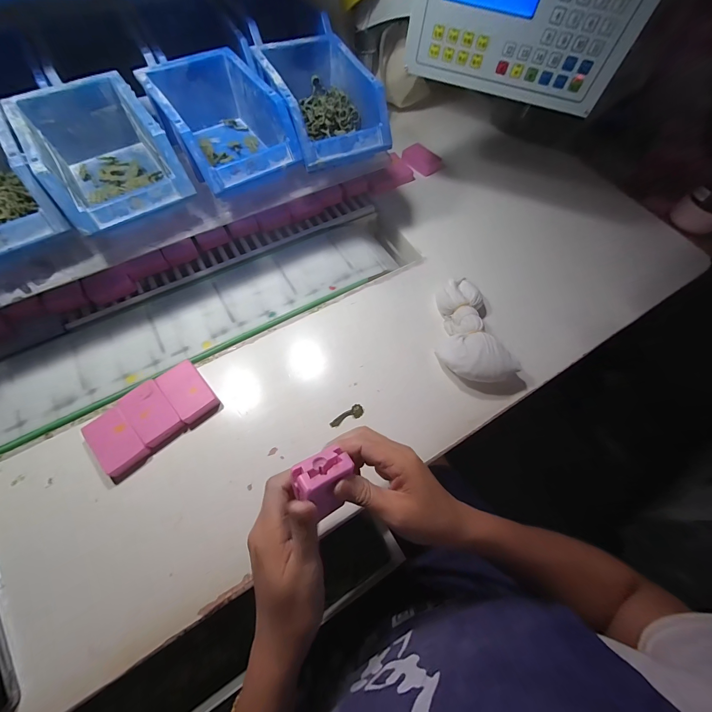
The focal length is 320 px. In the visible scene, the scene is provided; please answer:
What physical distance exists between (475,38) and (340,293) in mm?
348

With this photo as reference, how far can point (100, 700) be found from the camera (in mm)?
360

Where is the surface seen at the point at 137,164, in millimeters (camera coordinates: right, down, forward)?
(-277, -243, 406)

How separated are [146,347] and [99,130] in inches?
10.78

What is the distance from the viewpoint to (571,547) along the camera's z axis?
0.31 m

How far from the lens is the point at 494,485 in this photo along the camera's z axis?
3.557 ft

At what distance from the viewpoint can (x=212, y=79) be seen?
0.42m

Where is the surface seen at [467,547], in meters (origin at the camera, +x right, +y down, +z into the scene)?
(0.092, 0.158, 0.263)

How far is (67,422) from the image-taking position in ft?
1.23

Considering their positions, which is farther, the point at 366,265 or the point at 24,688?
the point at 366,265

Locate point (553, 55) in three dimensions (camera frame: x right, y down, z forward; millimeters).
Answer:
(232, -354, 377)

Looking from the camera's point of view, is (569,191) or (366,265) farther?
(569,191)

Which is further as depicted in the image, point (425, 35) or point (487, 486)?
point (487, 486)

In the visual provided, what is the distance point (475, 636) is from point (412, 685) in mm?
58

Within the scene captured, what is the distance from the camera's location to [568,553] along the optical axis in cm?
30.7

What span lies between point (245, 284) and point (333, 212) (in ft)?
0.68

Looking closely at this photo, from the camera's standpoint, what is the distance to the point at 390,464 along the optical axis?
0.871ft

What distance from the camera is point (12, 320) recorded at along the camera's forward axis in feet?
1.40

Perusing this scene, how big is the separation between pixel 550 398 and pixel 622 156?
25.75 inches

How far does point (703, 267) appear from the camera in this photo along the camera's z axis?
527 mm

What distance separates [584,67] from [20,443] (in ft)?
2.56

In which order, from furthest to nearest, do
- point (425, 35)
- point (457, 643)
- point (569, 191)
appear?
point (569, 191) > point (425, 35) > point (457, 643)

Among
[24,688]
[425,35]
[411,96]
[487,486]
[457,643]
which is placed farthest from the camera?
[487,486]
